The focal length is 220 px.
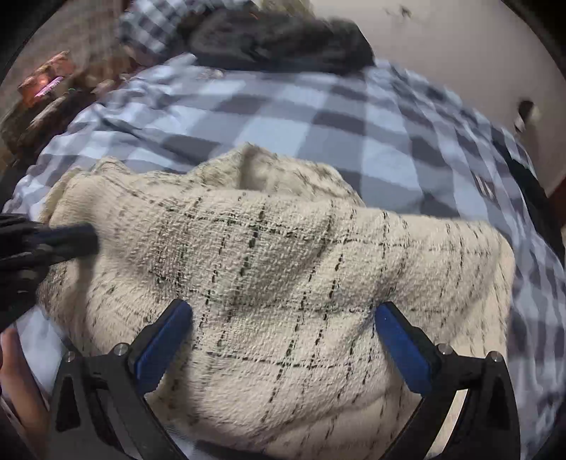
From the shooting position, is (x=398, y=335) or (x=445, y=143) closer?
(x=398, y=335)

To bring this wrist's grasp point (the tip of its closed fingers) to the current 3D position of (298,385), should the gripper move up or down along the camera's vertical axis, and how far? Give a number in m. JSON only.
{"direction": "down", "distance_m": 0.031}

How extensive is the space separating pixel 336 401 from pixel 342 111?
15.07 inches

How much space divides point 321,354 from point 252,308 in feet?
0.128

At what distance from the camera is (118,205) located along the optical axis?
0.336ft

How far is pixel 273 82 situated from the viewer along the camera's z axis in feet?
1.198

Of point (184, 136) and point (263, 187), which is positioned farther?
point (184, 136)

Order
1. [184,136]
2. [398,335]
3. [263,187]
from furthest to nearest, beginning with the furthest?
[184,136], [263,187], [398,335]

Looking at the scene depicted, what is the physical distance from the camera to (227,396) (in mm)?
83

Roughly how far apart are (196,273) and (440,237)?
0.134 meters

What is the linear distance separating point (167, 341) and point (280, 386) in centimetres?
5.5

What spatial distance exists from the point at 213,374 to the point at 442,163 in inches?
15.96

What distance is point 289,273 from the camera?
0.097 metres

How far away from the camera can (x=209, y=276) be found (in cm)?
9.6

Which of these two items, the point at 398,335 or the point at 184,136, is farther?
the point at 184,136

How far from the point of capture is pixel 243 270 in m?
0.094

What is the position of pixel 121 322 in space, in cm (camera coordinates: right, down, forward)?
(-9.2, 4.6, 9.2)

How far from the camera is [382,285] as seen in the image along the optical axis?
0.320 feet

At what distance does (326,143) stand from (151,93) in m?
0.419

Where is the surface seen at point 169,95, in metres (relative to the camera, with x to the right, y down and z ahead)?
(-0.242, -0.307, 0.336)

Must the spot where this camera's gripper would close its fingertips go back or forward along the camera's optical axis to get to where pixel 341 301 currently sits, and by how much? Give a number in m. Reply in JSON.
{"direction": "back", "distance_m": 0.032}

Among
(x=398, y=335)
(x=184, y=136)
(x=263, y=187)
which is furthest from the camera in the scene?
(x=184, y=136)

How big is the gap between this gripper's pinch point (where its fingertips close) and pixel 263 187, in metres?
0.099

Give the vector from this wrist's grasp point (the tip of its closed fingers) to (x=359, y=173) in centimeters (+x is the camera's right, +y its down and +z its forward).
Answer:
(8.7, -11.6, 10.5)

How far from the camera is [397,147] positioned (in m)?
0.276

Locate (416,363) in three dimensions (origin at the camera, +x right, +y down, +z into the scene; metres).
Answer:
(0.050, 0.046, 0.061)

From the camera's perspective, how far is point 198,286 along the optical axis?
0.097 m
